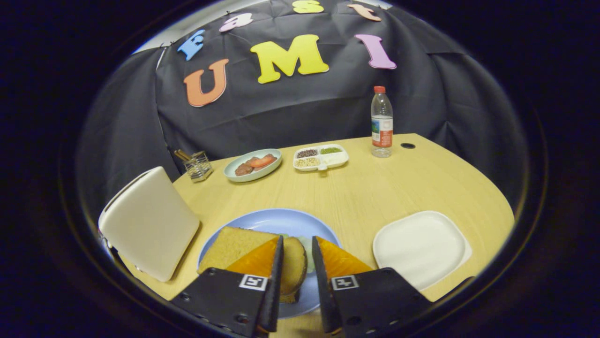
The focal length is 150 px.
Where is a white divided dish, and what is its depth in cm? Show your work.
Location: (321, 157)
Opposite edges: (292, 162), (347, 153)
Span in pixels = √((347 - 292)² + (162 - 153)²) = 56 px
True span ≈ 16.9 cm
Distance = focal length × true span / span in pixels = 150 × 16.9 / 56 = 45.3 cm
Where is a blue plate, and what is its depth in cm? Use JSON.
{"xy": [281, 221], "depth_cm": 22.7}
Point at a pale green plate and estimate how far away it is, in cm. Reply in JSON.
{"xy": [253, 165], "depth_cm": 47.4}
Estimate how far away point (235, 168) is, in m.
0.504
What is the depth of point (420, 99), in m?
0.566
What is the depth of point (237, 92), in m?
0.627
